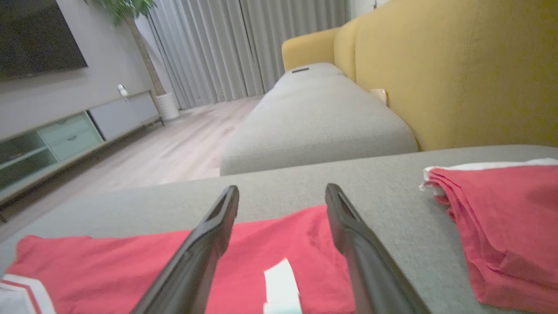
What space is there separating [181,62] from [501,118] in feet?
13.755

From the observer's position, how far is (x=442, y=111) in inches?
18.91

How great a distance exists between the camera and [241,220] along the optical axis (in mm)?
276

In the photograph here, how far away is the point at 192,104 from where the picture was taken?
3.911 metres

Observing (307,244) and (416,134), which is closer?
(307,244)

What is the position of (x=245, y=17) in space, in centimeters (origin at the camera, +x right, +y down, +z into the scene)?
(-50.4, -233.6, 315.0)

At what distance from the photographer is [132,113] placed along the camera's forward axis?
2449 mm

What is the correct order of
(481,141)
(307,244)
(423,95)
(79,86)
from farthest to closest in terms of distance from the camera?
(79,86) → (423,95) → (481,141) → (307,244)

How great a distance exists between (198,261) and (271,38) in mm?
3821

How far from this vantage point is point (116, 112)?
2.223 metres

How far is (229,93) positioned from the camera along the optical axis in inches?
147.78

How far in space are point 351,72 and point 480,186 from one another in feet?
5.080

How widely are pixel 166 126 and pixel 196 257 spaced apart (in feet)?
10.857

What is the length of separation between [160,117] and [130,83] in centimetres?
63.3

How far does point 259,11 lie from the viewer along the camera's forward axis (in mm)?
3099

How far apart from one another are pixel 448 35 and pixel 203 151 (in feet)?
5.351

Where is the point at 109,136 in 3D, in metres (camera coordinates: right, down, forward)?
(-1.723, -0.379, 2.132)

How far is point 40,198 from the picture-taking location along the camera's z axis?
1596 mm

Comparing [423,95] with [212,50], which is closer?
[423,95]

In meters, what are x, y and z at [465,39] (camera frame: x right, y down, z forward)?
(0.352, -0.256, 0.389)

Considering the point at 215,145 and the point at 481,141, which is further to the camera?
the point at 215,145

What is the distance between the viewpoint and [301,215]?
22.8 cm

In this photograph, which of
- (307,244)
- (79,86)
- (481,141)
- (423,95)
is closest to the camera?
(307,244)
